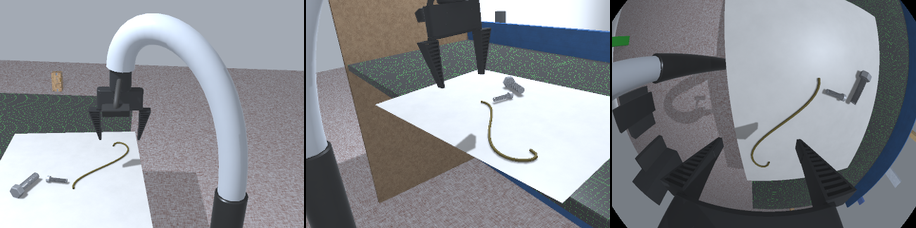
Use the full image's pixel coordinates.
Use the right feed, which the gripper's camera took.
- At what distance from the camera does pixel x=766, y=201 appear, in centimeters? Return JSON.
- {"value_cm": 46.8}
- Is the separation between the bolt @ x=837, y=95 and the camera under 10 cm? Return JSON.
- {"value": false}
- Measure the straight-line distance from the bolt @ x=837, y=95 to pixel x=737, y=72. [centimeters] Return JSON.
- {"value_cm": 23.3}
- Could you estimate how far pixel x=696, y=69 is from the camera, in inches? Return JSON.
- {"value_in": 14.3}
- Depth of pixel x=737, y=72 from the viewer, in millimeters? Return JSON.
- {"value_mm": 217}
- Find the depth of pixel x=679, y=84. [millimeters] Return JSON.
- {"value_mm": 1019}
